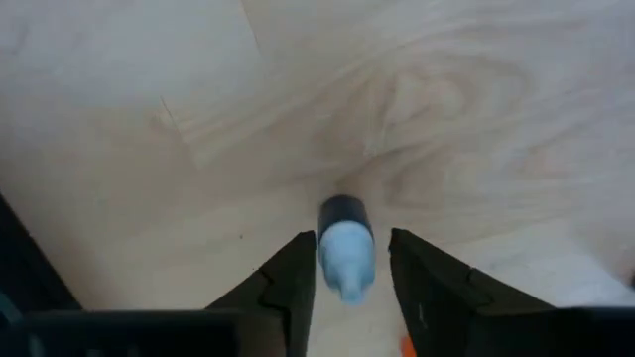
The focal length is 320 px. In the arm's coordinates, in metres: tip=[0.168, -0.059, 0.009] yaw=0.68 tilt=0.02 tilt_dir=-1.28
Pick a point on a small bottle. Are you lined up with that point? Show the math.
Small bottle: at (344, 233)
Spot straight below the gripper: (350, 237)
Offset right in the picture ~ -0.004 m
Offset up in the picture ~ 0.013 m
Picture right, in the arm's axes = (cos(yaw), sin(yaw)) = (cos(0.68), sin(0.68)) = (0.778, 0.629)
Picture up, in the arm's axes = (-sin(yaw), cos(yaw)) = (-0.629, 0.778)
Move = offset right * picture right + offset up * picture up = -0.004 * (0.778, 0.629) + 0.013 * (-0.629, 0.778) = (-0.011, 0.008) m
New position = tip + move = (0.168, -0.059) + (-0.011, 0.008) = (0.157, -0.051) m
Length of the move = sqrt((-0.011)**2 + 0.008**2) = 0.014 m
Lined up (within 0.02 m)? 0.014 < 0.02, so yes
